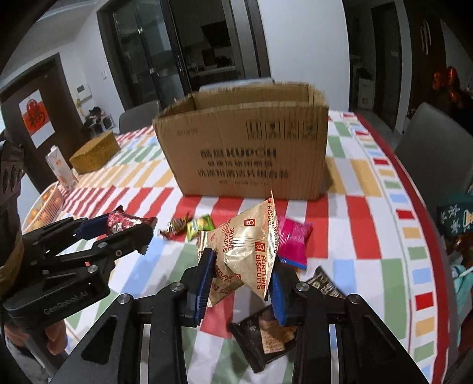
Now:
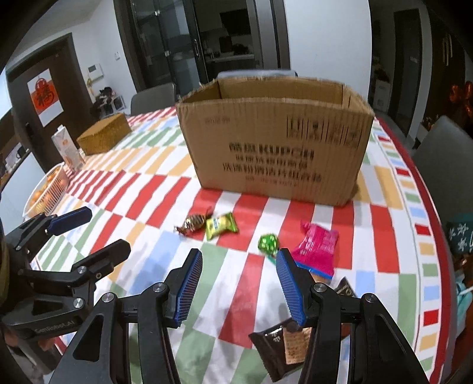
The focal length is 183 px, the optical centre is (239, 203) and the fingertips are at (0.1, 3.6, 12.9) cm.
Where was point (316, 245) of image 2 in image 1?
[286, 235]
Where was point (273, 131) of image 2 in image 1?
[235, 135]
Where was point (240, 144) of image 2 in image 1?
[209, 151]
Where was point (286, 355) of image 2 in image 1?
[263, 345]
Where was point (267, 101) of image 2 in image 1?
[227, 109]
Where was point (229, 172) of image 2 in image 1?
[204, 178]
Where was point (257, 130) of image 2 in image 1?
[222, 136]
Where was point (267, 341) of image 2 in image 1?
[244, 331]
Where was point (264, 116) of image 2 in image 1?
[226, 122]
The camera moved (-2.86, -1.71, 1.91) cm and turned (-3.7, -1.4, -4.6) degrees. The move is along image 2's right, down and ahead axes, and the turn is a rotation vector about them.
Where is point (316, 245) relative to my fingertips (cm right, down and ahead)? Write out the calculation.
Same point in image 1: (286, 235)
Lens distortion: too large to triangulate
Depth by eye ≈ 18.2 cm
Right of the camera ≈ 8.4 cm
Down from the camera ≈ 4.5 cm
Offset = (right, down, depth) − fingertips = (8.4, 4.5, 18.2) − (0.1, 3.6, 12.9) = (8.3, 0.9, 5.3) cm
Between the fingers? no
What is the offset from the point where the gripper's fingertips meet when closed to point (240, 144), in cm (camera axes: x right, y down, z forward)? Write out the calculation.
Same point in image 1: (209, 151)
Lens distortion: small
With the camera's turn undone = (209, 151) rotated by (3.7, 1.4, 4.6) degrees = (218, 136)
Disparity in x = 218 − 240 = -22 px
Pixels from centre = 218 − 239 = -21 px
Depth = (focal length × move right − pixels from centre × move ahead) ÷ disparity = (183 × (-2.86) − (-21) × 1.91) ÷ (-22) = (-523.38 − (-40.11)) ÷ (-22) = -483.27 ÷ (-22) = 22.0 cm
Right of the camera ≈ 0.1 cm
Down from the camera ≈ -7.3 cm
Offset = (right, down, depth) − fingertips = (0.1, -7.3, 22.0) − (0.1, 3.6, 12.9) = (0.0, -10.9, 9.1) cm
Between the fingers? no
